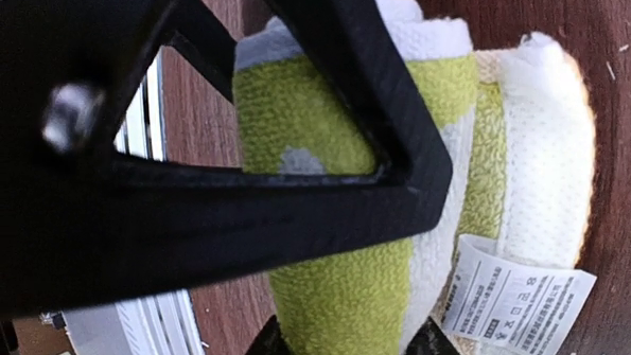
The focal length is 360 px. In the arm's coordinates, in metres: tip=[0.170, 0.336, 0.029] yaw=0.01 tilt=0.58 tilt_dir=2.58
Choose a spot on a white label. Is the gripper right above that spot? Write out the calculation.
White label: pixel (516, 307)
Where the gripper would land: (350, 331)
Error right in the image ~ 0.044 m
Error up in the image ~ 0.011 m
Image right, in the arm's axes = (cos(yaw), sin(yaw)) = (cos(0.01), sin(0.01)) = (1.000, 0.010)
Image up, in the arm's axes = (-sin(yaw), cos(yaw)) = (-0.010, 1.000)
Move = error right * image right + error up * image up = 0.044 * (1.000, 0.010) + 0.011 * (-0.010, 1.000) = (0.044, 0.011) m
New position = tip + move = (0.170, 0.336) + (0.044, 0.011) = (0.214, 0.347) m
Length of the move = sqrt(0.044**2 + 0.011**2) = 0.045 m
Lined up (within 0.02 m)? 0.045 >= 0.02, so no
